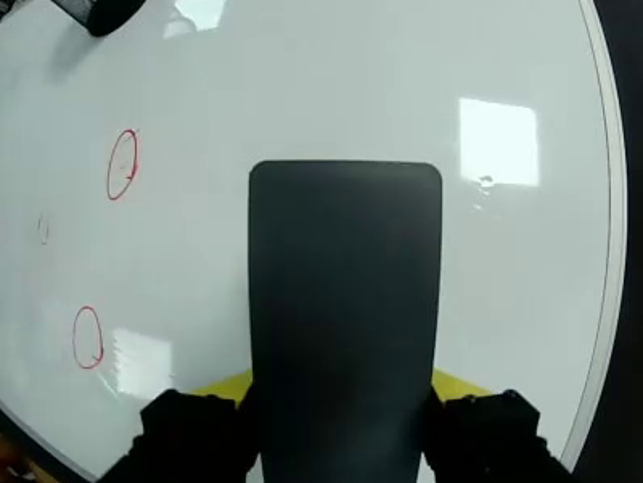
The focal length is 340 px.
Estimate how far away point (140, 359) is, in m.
0.197
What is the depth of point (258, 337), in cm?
8.5
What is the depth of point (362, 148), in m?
0.185
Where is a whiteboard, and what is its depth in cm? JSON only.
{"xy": [327, 70], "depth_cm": 18.9}
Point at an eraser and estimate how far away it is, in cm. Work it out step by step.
Position in the image: (343, 326)
Edges: (251, 339), (434, 339)
Size in pixels = 434 - 251 = 183 px
True size ≈ 4.8 cm
Distance from the camera = focal length · true size / size in pixels = 340 · 4.8 / 183 = 8.9 cm
